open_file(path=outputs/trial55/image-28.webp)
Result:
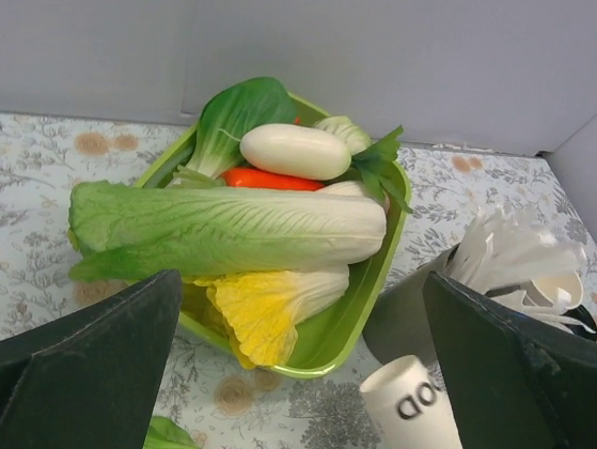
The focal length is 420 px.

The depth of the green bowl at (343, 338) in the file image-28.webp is 0.43 m.
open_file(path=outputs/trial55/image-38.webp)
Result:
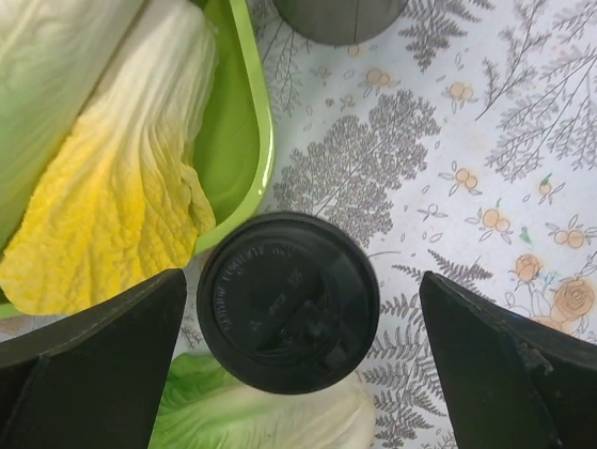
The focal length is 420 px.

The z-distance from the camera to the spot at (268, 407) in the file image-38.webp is 0.24 m.
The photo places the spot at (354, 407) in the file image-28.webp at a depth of 0.46 m.
